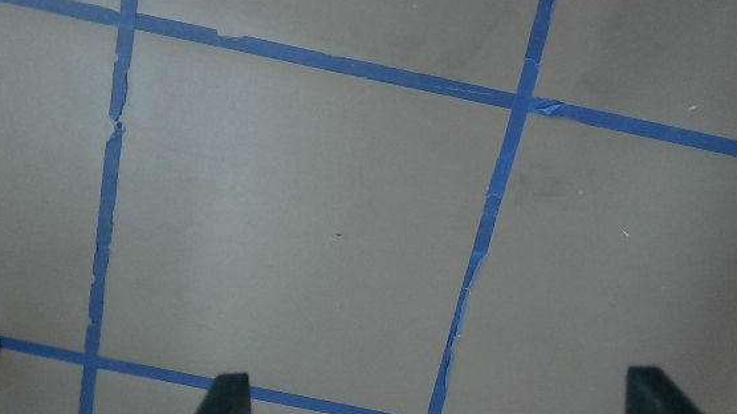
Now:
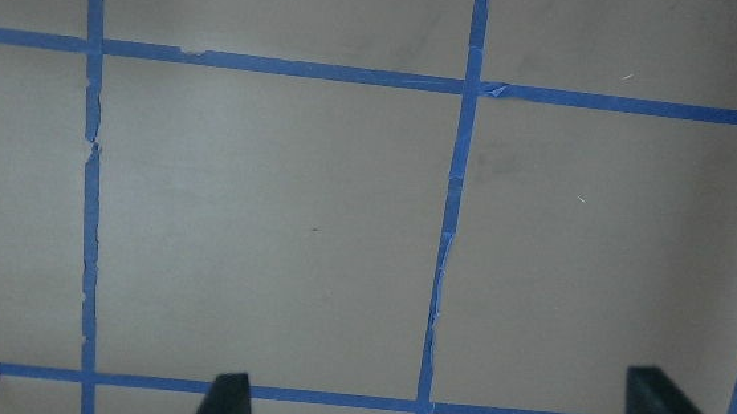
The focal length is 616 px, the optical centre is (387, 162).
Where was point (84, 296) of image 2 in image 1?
[93, 278]
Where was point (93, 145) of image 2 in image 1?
[116, 123]
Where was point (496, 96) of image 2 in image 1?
[548, 114]
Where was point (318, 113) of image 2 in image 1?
[356, 114]
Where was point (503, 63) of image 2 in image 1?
[559, 79]
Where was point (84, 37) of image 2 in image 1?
[117, 9]
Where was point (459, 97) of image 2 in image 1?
[508, 111]
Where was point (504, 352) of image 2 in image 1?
[524, 381]
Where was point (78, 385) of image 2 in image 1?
[80, 368]
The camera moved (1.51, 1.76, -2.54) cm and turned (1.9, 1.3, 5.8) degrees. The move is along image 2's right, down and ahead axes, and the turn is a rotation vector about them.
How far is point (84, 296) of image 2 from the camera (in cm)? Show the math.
Same point in image 1: (93, 278)
Lens distortion: small
Without the rotation = (93, 278) rotated by (-1.9, -1.3, -5.8) degrees = (88, 331)
Parallax in y = 331 − 296 = 35 px
Pixels from centre = 331 − 162 = 169 px
Depth = (focal length × move down − pixels from centre × move ahead) / parallax = (616 × 1.76 − 169 × (-2.54)) / 35 = (1084.16 − (-429.26)) / 35 = 1513.42 / 35 = 43.2 cm
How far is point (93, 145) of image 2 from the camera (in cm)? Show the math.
Same point in image 1: (116, 123)
Lens distortion: small
Without the rotation = (116, 123) rotated by (-1.9, -1.3, -5.8) degrees = (98, 172)
Parallax in y = 172 − 145 = 27 px
Pixels from centre = 172 − 162 = 10 px
Depth = (focal length × move down − pixels from centre × move ahead) / parallax = (616 × 1.76 − 10 × (-2.54)) / 27 = (1084.16 − (-25.4)) / 27 = 1109.56 / 27 = 41.1 cm
